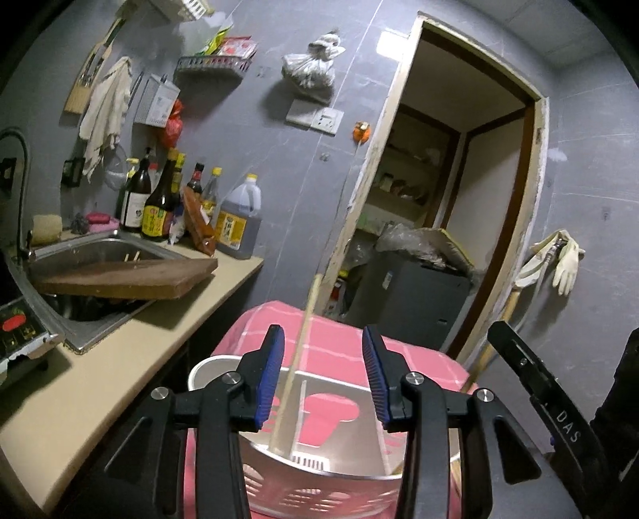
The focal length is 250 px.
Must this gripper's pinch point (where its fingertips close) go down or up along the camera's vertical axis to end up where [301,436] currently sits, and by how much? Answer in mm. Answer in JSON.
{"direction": "down", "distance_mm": 146}

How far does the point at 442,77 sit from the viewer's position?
4.079ft

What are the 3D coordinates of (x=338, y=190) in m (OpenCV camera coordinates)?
(0.055, -0.251, 0.751)

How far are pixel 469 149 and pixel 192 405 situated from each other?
90.33 inches

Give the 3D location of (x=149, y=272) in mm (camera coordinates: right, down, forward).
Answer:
(-297, 4, 351)

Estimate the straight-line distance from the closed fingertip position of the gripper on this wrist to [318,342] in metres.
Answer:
0.291

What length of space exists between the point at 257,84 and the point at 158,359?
2.810 ft

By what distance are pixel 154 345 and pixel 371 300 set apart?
1280mm

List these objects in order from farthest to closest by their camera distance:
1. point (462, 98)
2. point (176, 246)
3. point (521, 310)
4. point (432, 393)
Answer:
point (462, 98) → point (521, 310) → point (176, 246) → point (432, 393)

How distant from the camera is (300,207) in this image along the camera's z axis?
0.763m

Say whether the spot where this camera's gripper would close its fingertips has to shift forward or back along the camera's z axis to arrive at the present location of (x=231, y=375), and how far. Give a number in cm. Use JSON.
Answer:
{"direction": "back", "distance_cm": 5.3}

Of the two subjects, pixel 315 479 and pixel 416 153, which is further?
pixel 416 153

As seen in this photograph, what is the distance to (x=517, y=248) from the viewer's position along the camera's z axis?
78.2 cm

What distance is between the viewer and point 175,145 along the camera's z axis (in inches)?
27.33

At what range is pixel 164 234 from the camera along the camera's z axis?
0.604 m

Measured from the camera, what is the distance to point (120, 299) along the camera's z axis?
0.288 metres

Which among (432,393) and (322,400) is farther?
(322,400)

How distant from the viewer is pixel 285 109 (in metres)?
0.677

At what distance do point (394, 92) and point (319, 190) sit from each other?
1.497 feet

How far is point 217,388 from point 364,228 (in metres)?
2.015

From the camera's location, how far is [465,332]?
0.966 metres

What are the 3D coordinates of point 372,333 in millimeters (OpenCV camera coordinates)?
(24, 30, 112)

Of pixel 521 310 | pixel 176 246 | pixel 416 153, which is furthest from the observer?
pixel 416 153

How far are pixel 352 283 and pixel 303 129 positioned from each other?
4.283ft

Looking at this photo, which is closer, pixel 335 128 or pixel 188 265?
pixel 188 265

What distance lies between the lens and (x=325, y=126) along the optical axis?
689mm

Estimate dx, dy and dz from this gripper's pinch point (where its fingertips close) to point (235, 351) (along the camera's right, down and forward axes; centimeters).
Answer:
(-12.8, 8.8, 20.9)
